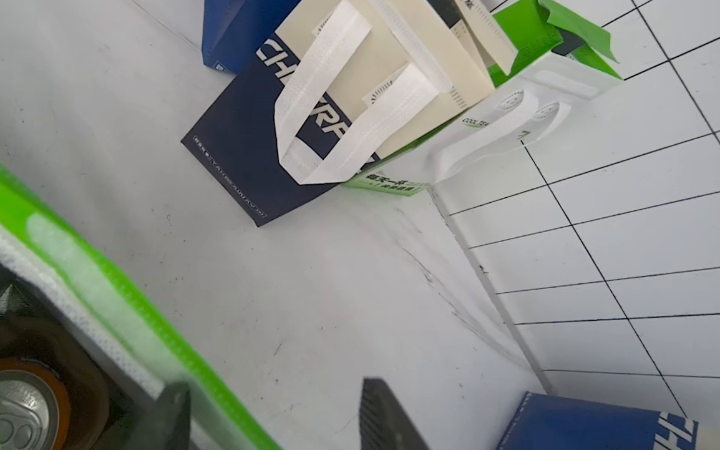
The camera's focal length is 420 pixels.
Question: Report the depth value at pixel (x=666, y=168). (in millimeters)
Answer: 520

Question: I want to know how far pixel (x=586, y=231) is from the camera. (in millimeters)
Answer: 600

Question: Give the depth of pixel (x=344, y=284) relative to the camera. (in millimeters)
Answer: 509

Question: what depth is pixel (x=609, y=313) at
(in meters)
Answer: 0.639

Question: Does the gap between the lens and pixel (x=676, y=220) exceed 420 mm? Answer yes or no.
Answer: Yes

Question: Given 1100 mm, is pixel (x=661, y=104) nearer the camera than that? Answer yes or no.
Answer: Yes

